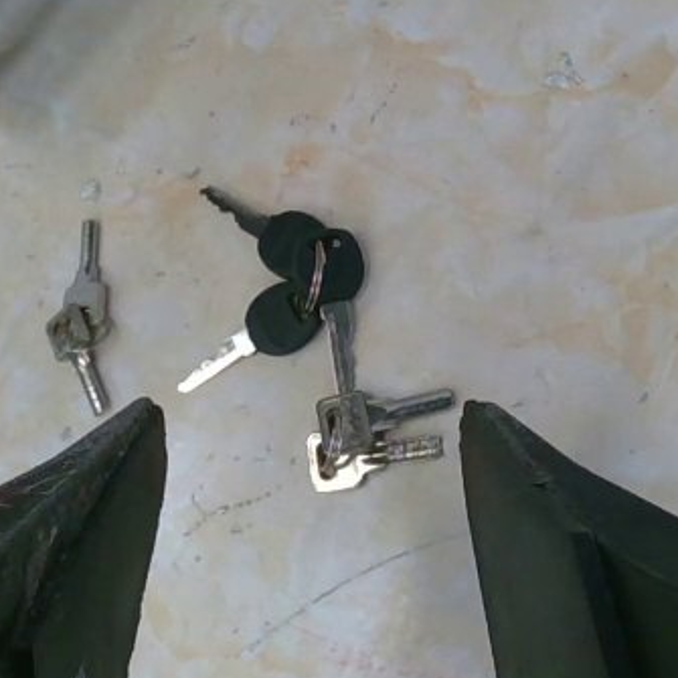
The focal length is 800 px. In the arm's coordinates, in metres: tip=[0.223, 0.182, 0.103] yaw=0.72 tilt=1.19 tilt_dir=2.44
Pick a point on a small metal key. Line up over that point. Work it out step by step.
Small metal key: pixel (345, 474)
Spot straight below the gripper: (423, 463)
Error right in the picture ≈ -0.024 m
Error up in the picture ≈ -0.003 m
Picture right, in the arm's axes = (cos(yaw), sin(yaw)) = (cos(0.72), sin(0.72)) = (0.752, 0.659)
Picture up, in the arm's axes = (-sin(yaw), cos(yaw)) = (-0.659, 0.752)
Move = error right × picture right + error up × picture up = -0.024 × (0.752, 0.659) + (-0.003) × (-0.659, 0.752) = (-0.016, -0.018) m
New position = tip + move = (0.223, 0.182) + (-0.016, -0.018) = (0.207, 0.164) m
Length of the move = √((-0.016)² + (-0.018)²) = 0.024 m
Lined up before the move (within 0.02 m)? 0.024 ≥ 0.02, so no
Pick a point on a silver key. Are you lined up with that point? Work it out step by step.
Silver key: pixel (237, 349)
Spot straight below the gripper: (423, 463)
Error right in the picture ≈ -0.061 m
Error up in the picture ≈ 0.039 m
Picture right, in the arm's axes = (cos(yaw), sin(yaw)) = (cos(0.72), sin(0.72)) = (0.752, 0.659)
Picture up, in the arm's axes = (-sin(yaw), cos(yaw)) = (-0.659, 0.752)
Move = error right × picture right + error up × picture up = -0.061 × (0.752, 0.659) + 0.039 × (-0.659, 0.752) = (-0.072, -0.011) m
New position = tip + move = (0.223, 0.182) + (-0.072, -0.011) = (0.151, 0.171) m
Length of the move = √((-0.072)² + (-0.011)²) = 0.073 m
Lined up (within 0.02 m)? 0.073 ≥ 0.02, so no
